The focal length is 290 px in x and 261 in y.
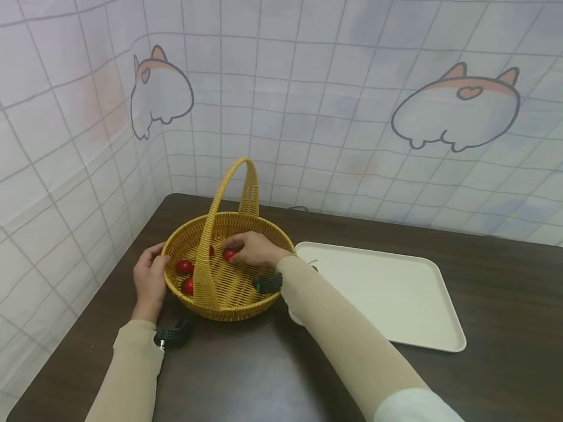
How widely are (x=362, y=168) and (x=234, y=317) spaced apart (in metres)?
0.460

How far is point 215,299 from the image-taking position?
43.5 centimetres

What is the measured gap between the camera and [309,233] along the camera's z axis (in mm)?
864

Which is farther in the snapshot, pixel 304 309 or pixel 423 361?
pixel 423 361

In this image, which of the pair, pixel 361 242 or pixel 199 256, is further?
pixel 361 242

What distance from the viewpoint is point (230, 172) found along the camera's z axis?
1.306ft

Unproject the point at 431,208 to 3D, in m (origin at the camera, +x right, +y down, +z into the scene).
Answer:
(0.366, -0.006, 0.770)

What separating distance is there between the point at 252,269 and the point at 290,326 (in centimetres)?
14.6

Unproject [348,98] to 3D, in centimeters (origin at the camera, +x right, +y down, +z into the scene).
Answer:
(12.8, -24.3, 58.8)

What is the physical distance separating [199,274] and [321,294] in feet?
0.572

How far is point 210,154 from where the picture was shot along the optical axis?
71.4 centimetres

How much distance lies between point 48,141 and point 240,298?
419mm

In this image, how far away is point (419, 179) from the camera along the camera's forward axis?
703 mm

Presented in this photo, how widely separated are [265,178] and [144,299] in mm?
436

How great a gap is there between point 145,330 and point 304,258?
35.1 centimetres

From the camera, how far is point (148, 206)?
2.242 ft

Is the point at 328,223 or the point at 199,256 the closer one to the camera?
the point at 199,256

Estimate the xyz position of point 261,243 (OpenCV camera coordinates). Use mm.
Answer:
(-37, 67, 538)

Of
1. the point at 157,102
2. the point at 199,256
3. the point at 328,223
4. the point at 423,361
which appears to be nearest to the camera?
the point at 199,256

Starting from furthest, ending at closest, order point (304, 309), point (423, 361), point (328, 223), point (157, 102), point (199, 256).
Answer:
point (328, 223) → point (157, 102) → point (423, 361) → point (304, 309) → point (199, 256)

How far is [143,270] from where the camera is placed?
49.2cm

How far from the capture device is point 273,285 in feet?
1.581

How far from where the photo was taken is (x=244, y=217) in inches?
25.27
